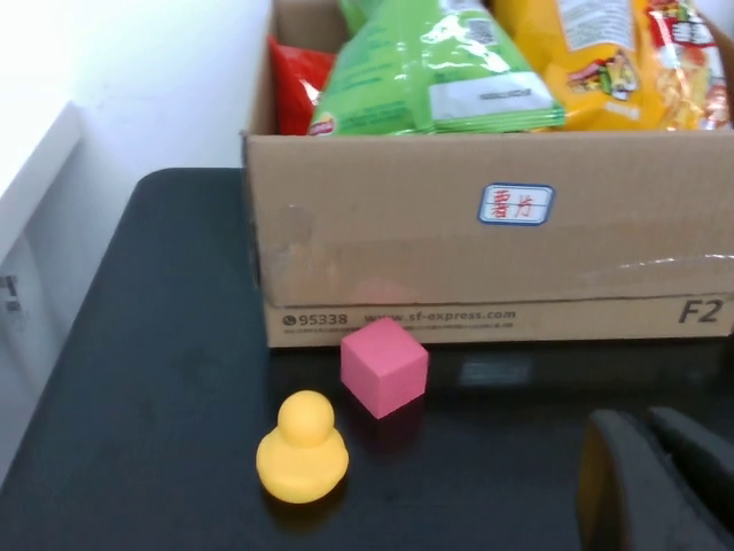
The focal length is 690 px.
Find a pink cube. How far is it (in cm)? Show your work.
Position in the image: (384, 366)
Endpoints: (362, 327), (406, 404)
Span in pixels = √((406 − 362)² + (404 − 327)²) = 89 px
True span ≈ 5.0 cm
Depth = focal length × true span / span in pixels = 690 × 5.0 / 89 = 38.8 cm
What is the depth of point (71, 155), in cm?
61.6
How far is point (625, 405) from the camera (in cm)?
40.1
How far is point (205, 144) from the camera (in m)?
0.618
